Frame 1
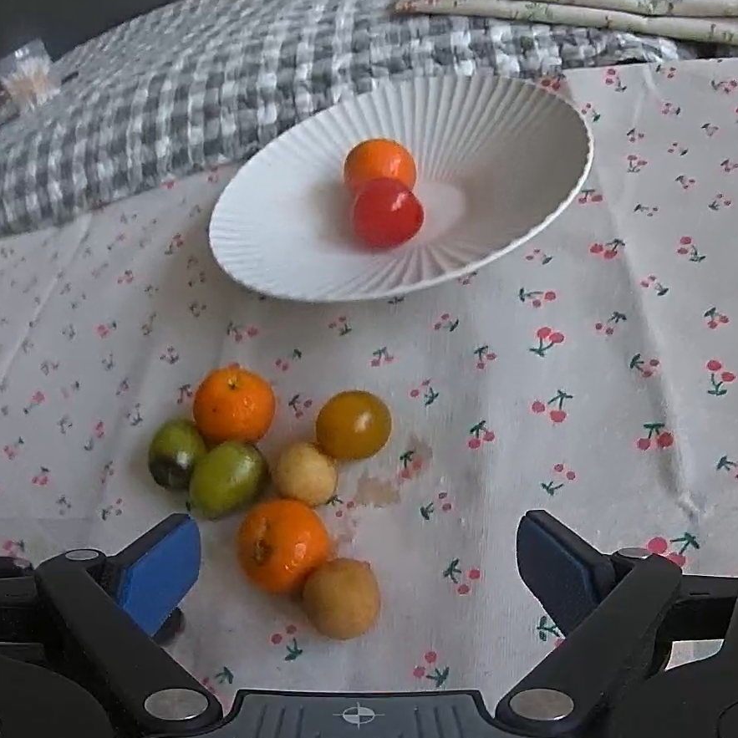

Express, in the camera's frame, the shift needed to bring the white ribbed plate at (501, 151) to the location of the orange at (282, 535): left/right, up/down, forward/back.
Left: 4.3 inches, then down: 7.4 inches, then back: 5.0 inches.
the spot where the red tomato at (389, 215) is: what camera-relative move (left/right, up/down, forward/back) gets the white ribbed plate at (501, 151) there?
Left: 2.6 inches, then down: 1.9 inches, then back: 1.1 inches.
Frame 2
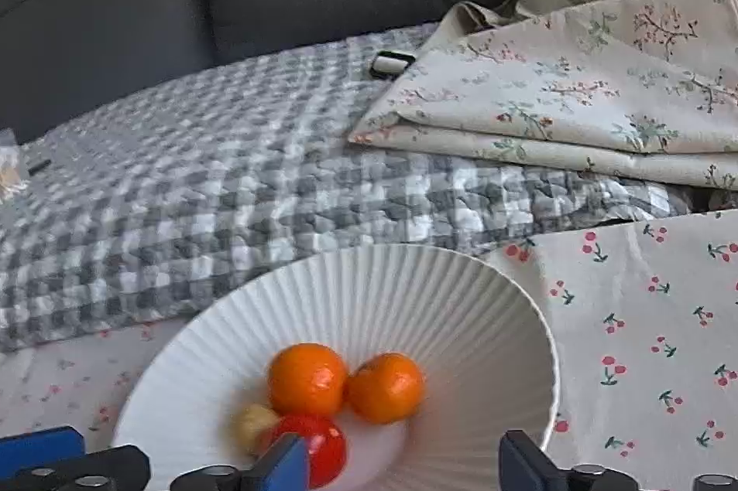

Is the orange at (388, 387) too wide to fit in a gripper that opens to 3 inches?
No.
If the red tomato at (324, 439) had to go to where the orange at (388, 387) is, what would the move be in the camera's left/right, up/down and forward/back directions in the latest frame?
Right: 1.1 inches, then up: 0.8 inches, then forward: 0.6 inches.
